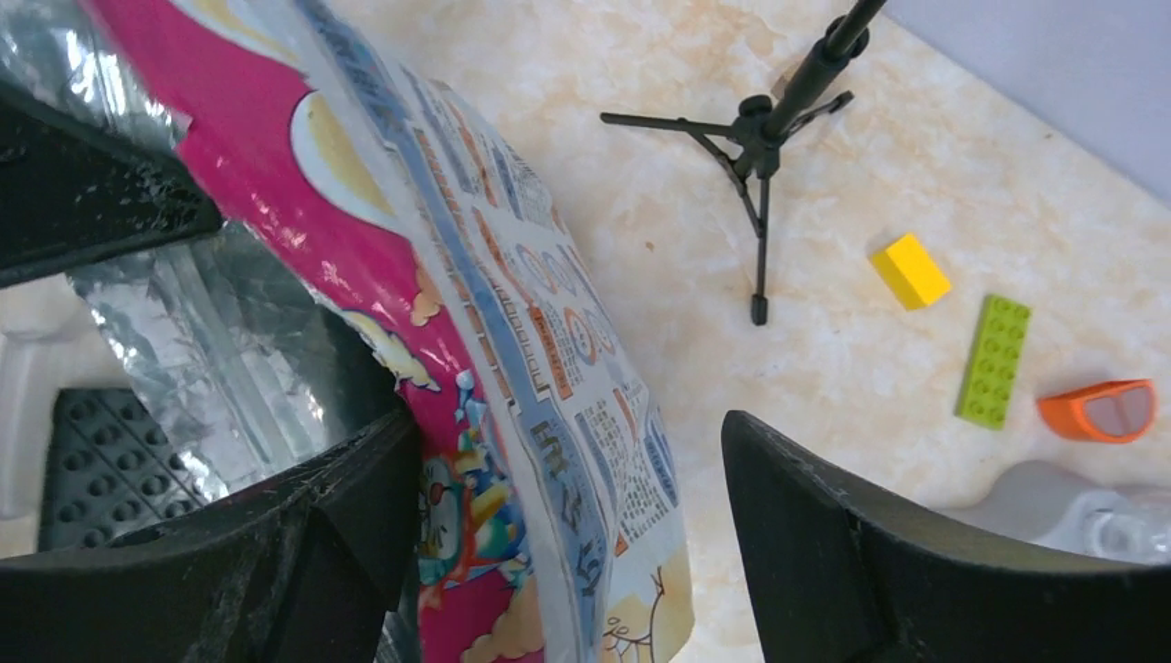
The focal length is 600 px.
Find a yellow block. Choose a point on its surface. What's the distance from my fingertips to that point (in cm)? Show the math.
Where the fingertips would meet: at (569, 418), depth ≈ 14.9 cm
Yellow block: at (909, 270), depth ≈ 42.4 cm
Ahead = object depth − fingertip depth = 42.4 − 14.9 = 27.5 cm
Right of the fingertips ≈ 23.5 cm
Down from the fingertips ≈ -6.7 cm
Total distance = √(ahead² + right² + down²) = √(27.5² + 23.5² + (-6.7)²) = 36.8 cm
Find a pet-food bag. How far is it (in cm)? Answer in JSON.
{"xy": [339, 152], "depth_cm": 12.9}
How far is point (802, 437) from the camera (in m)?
0.428
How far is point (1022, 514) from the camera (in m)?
0.401
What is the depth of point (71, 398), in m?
0.387
